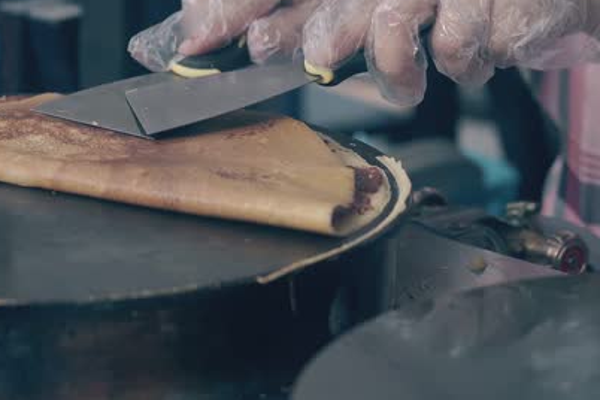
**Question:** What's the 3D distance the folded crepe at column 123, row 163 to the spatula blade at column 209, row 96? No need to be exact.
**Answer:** ~0.09 m

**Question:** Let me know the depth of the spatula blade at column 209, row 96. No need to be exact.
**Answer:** ~1.01 m

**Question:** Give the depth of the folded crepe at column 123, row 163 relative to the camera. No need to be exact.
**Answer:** ~0.94 m

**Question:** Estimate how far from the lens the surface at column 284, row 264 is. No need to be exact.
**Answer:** ~0.85 m

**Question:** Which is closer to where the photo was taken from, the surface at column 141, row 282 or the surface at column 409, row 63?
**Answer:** The surface at column 141, row 282

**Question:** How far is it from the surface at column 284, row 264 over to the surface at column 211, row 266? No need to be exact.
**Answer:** ~0.04 m

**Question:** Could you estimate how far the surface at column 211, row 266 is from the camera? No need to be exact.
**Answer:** ~0.84 m

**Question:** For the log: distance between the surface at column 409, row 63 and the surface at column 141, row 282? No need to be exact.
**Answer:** ~0.27 m

